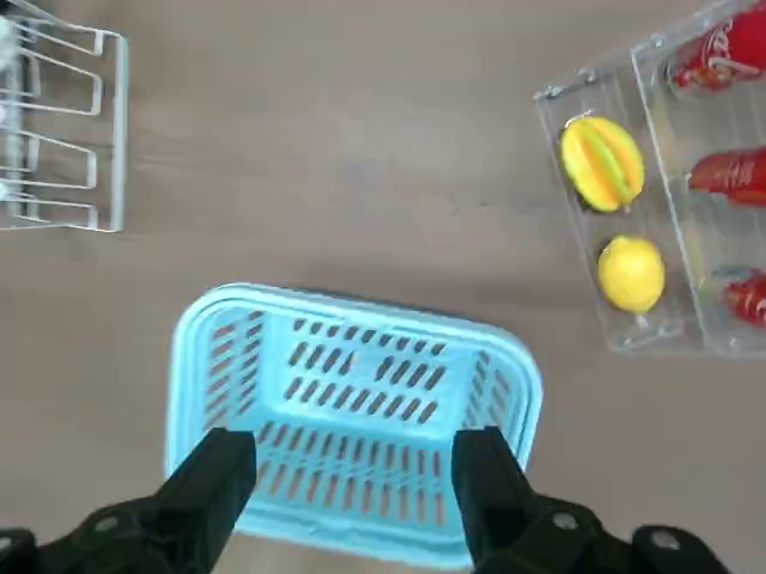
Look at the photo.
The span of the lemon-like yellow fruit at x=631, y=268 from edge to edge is 7 cm.
